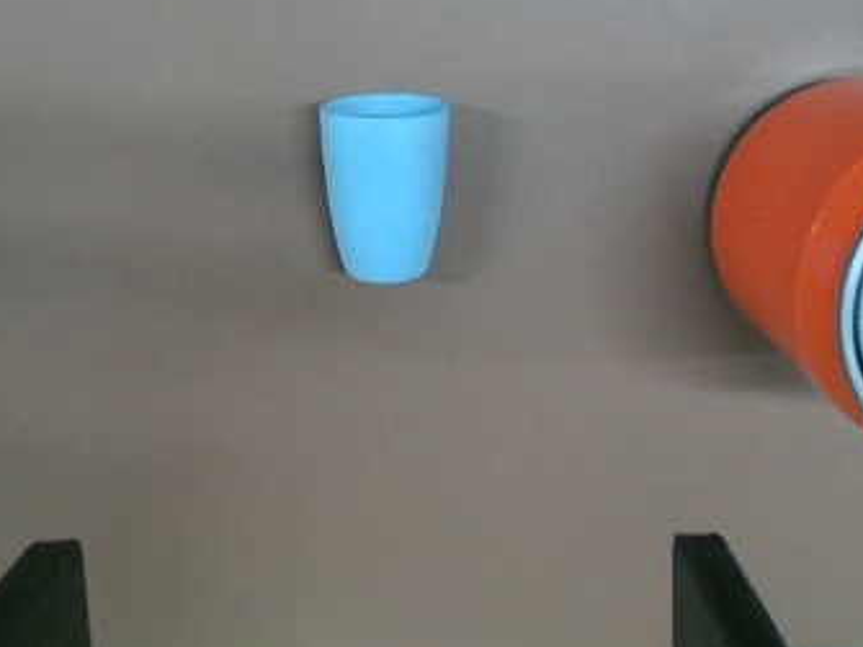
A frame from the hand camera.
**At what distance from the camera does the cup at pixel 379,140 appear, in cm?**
around 58.0 cm

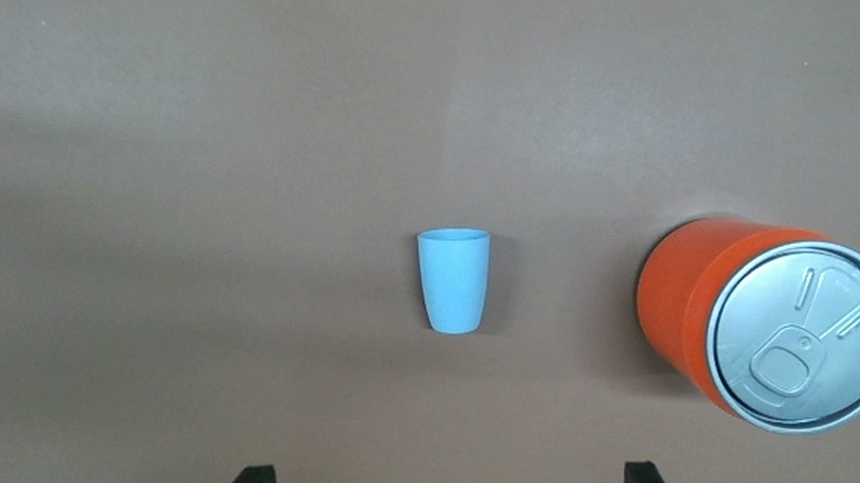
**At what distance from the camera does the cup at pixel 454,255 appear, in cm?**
around 61.7 cm

